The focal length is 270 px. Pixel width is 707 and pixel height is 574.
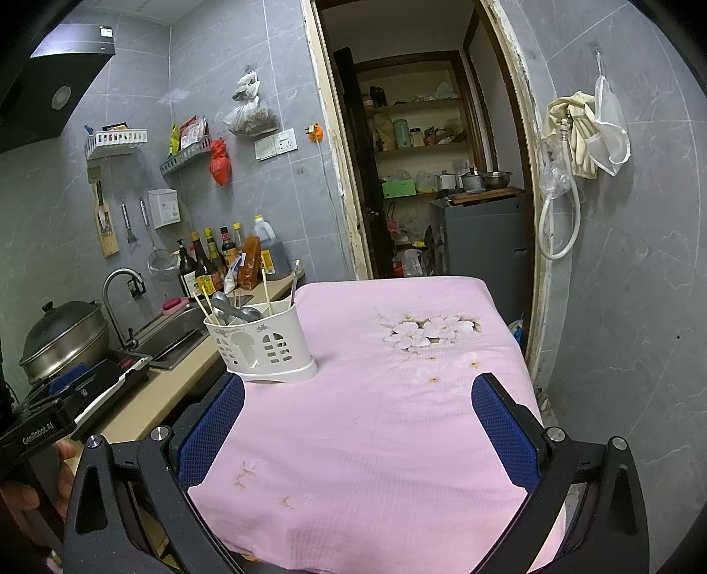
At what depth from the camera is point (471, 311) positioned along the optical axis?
0.54 m

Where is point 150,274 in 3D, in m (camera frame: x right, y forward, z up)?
(-0.821, 0.862, 0.094)

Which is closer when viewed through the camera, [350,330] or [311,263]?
[350,330]

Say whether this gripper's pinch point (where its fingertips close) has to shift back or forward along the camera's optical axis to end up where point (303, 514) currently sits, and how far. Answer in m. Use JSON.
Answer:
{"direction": "forward", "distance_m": 0.073}

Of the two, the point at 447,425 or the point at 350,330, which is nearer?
the point at 447,425

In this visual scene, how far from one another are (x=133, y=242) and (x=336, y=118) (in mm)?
892

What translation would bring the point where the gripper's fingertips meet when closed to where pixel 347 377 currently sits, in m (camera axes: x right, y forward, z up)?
(-0.013, 0.299, -0.092)

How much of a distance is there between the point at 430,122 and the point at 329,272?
168.0cm

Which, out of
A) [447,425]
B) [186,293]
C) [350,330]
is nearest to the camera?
[447,425]

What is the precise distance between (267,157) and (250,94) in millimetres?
271

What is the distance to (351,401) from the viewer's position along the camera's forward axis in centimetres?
37.2

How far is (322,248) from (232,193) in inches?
18.06

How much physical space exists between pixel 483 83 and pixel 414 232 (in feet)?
4.43

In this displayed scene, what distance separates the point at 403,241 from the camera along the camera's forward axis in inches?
86.03

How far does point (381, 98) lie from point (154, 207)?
181.0 centimetres

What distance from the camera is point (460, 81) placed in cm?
146.5

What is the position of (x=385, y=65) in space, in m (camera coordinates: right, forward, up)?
(0.241, 1.549, 1.843)

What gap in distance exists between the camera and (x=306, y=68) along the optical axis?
72.0cm

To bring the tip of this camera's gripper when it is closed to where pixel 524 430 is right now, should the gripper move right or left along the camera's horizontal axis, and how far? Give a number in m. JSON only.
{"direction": "right", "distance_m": 0.052}

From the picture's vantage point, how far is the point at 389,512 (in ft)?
0.66

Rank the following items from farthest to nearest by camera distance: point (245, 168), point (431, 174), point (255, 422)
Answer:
point (431, 174) > point (245, 168) > point (255, 422)

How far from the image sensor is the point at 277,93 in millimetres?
775

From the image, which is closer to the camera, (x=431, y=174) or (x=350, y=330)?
(x=350, y=330)

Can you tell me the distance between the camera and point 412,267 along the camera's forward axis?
1.86 m

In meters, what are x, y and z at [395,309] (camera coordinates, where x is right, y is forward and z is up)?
(0.092, 0.620, -0.025)

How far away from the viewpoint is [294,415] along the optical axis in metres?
0.36

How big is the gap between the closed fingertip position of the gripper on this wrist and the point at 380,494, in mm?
190
